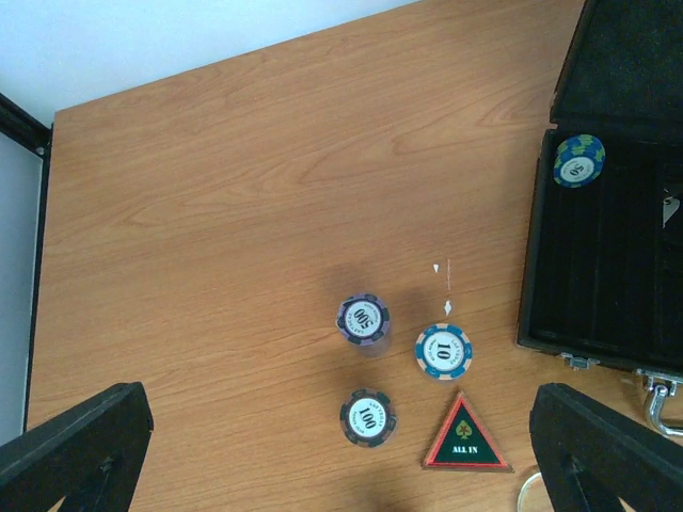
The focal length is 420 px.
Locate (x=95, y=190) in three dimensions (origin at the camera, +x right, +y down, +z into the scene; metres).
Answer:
(-0.289, -0.081, 0.495)

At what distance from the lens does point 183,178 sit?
1.569 feet

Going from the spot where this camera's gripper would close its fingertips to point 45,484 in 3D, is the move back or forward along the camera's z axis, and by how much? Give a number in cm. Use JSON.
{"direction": "back", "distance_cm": 3.2}

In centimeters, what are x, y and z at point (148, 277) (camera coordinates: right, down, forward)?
(-20.0, 2.1, 44.0)

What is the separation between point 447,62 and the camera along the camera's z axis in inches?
18.58

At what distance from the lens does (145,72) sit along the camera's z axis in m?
0.532

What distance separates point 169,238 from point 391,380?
0.278 meters

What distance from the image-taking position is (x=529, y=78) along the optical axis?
445 mm

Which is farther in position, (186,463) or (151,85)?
(151,85)

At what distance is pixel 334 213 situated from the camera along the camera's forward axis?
0.429 meters

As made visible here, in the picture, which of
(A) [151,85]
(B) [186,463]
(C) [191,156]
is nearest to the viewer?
(B) [186,463]

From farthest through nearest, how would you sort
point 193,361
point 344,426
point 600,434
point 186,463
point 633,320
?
point 193,361
point 186,463
point 633,320
point 344,426
point 600,434

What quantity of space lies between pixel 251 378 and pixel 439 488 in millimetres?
184

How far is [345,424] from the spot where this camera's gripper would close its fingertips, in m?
0.213

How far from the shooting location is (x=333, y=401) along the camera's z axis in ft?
1.194

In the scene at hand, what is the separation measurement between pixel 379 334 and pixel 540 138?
271mm

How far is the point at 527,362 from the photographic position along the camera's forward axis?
0.349 m

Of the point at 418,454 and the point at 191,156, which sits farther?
the point at 191,156

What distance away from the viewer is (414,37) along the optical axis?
1.614 feet

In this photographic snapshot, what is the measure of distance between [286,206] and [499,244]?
21.6 centimetres

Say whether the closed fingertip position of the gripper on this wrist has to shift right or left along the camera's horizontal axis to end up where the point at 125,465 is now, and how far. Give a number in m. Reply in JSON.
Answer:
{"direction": "left", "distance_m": 0.045}

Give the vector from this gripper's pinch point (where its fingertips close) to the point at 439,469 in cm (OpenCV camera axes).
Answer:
(8.0, 13.5, 23.6)

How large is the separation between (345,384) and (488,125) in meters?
0.300

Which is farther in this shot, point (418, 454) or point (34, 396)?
point (34, 396)

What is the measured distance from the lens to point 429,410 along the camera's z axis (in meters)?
0.348

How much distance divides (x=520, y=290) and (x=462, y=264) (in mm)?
55

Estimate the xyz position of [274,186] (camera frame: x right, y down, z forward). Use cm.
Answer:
(-6.8, -7.8, 45.3)
